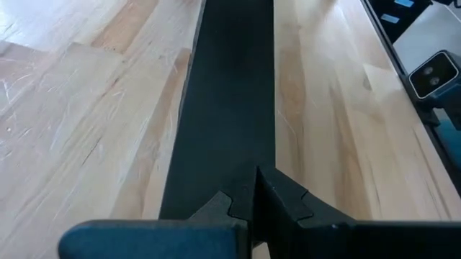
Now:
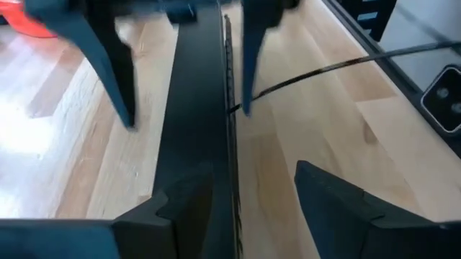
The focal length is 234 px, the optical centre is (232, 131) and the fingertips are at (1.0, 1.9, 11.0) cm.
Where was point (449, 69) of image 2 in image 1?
[439, 53]
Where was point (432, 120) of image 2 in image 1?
[411, 90]
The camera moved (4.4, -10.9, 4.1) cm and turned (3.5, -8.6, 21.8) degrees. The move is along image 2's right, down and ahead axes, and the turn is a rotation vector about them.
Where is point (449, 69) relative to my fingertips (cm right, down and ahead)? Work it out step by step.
In image 1: (439, 53)
Lens distortion: small
Corrected for the turn = (439, 53) rotated by (-3.5, 8.6, -21.8) degrees = (453, -28)
Shift in y = -28 - 69 = -97 px
Pixels from centre = -28 - 131 = -159 px
Depth = (focal length × move down - pixels from centre × move ahead) / shift = (234 × (-10.9) - (-159) × 4.1) / (-97) = (-2550.6 - (-651.9)) / (-97) = -1898.7 / (-97) = 19.6 cm
Right of the camera ≈ 18.4 cm
Down from the camera ≈ -5.3 cm
Offset = (right, down, depth) - fingertips = (18.4, -5.3, 19.6) - (1.0, 1.9, 11.0) = (17.4, -7.2, 8.6) cm
Is that point where the fingertips would close? no
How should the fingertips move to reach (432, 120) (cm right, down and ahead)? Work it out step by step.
In image 1: (411, 90)
Lens distortion: small
Corrected for the turn = (411, 90) rotated by (-3.5, 8.6, -21.8) degrees = (439, 22)
Shift in y = 22 - 120 = -98 px
Pixels from centre = 22 - 131 = -109 px
Depth = (focal length × move down - pixels from centre × move ahead) / shift = (234 × (-10.9) - (-109) × 4.1) / (-98) = (-2550.6 - (-446.9)) / (-98) = -2103.7 / (-98) = 21.5 cm
Right of the camera ≈ 18.7 cm
Down from the camera ≈ -1.0 cm
Offset = (right, down, depth) - fingertips = (18.7, -1.0, 21.5) - (1.0, 1.9, 11.0) = (17.7, -2.9, 10.5) cm
Is that point where the fingertips would close? no
